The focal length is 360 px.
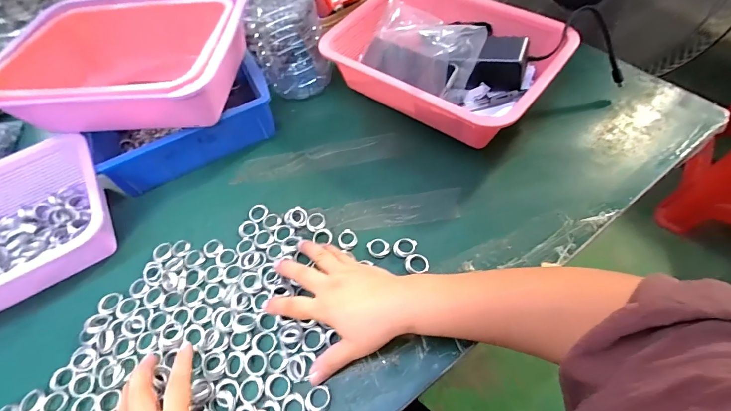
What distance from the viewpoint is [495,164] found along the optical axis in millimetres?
454

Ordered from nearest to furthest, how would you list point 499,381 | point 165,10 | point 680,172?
point 165,10
point 499,381
point 680,172

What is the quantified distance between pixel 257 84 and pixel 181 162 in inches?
5.82

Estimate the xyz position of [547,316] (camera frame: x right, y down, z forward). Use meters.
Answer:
(0.147, 0.089, 0.290)

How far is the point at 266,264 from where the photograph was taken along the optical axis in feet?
1.348

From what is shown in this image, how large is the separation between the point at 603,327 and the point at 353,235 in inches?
10.01

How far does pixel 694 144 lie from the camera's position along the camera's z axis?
43.5cm

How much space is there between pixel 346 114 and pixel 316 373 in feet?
1.191

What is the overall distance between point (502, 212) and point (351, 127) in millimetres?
246

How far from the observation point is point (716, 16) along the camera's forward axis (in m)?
0.483

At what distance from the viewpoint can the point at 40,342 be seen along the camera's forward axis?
1.325 ft

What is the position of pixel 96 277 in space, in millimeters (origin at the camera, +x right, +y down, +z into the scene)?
(-328, 88, 439)

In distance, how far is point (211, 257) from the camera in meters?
0.430

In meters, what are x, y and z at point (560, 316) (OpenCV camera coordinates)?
(0.154, 0.088, 0.285)

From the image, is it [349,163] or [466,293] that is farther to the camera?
[349,163]

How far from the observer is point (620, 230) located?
3.605ft

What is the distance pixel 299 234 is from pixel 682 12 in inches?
25.24

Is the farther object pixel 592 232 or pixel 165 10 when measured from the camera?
pixel 165 10

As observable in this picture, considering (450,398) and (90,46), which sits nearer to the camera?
(90,46)

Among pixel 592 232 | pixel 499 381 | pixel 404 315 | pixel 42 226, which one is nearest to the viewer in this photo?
pixel 404 315

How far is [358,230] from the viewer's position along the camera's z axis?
437mm

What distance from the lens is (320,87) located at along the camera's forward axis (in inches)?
22.48

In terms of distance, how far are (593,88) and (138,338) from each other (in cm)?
65.9
